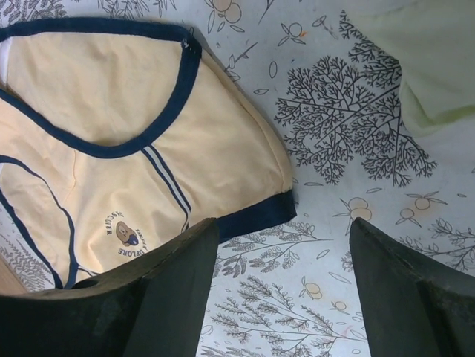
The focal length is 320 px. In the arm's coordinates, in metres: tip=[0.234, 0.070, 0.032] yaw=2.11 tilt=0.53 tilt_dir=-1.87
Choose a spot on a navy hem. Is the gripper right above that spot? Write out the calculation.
Navy hem: pixel (271, 212)
Where the gripper would land: (302, 193)
Offset right in the image ≈ -0.016 m
Offset up in the image ≈ -0.010 m
Image right, in the arm's axes = (cos(yaw), sin(yaw)) = (cos(2.11), sin(2.11)) = (-0.513, 0.858)
Image up, in the arm's axes = (-sin(yaw), cos(yaw)) = (-0.858, -0.513)
Move = offset right * image right + offset up * image up = -0.016 * (-0.513, 0.858) + (-0.010) * (-0.858, -0.513) = (0.017, -0.009) m
Target = tip + move = (0.234, 0.070) + (0.017, -0.009) = (0.251, 0.061) m
Distance to move = sqrt(0.017^2 + (-0.009)^2) = 0.019 m
Lined up (within 0.02 m)? 0.019 < 0.02, so yes
